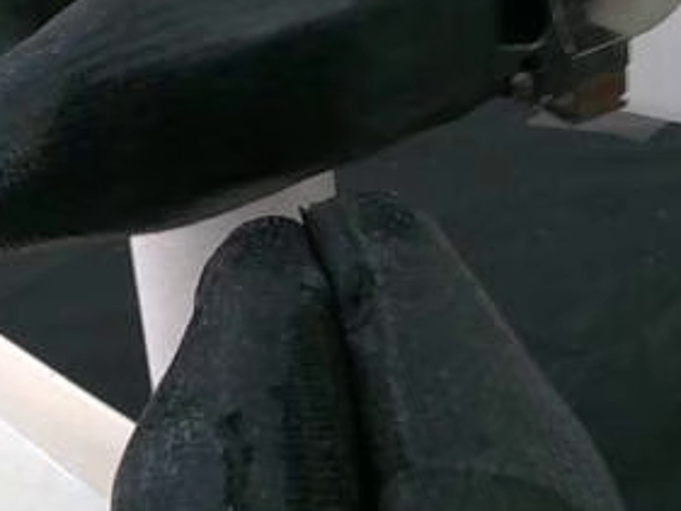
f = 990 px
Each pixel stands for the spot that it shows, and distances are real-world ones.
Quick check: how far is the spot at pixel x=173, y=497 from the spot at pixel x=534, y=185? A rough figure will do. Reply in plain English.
The vector from the spot at pixel x=173, y=497 to the spot at pixel x=534, y=185 has a length of 397 mm.

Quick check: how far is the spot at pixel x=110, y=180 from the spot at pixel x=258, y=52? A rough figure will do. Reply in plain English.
The vector from the spot at pixel x=110, y=180 to the spot at pixel x=258, y=52 has a length of 19 mm.

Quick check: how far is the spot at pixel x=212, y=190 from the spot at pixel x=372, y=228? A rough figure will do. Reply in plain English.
The vector from the spot at pixel x=212, y=190 to the spot at pixel x=372, y=228 has a length of 22 mm.

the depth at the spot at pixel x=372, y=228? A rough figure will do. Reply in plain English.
The camera is separated from the spot at pixel x=372, y=228 by 86 mm.

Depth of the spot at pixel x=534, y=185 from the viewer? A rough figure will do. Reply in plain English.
The camera is separated from the spot at pixel x=534, y=185 by 445 mm.

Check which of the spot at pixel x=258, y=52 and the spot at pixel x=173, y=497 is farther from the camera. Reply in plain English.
As for the spot at pixel x=258, y=52 and the spot at pixel x=173, y=497, the farther away is the spot at pixel x=258, y=52.

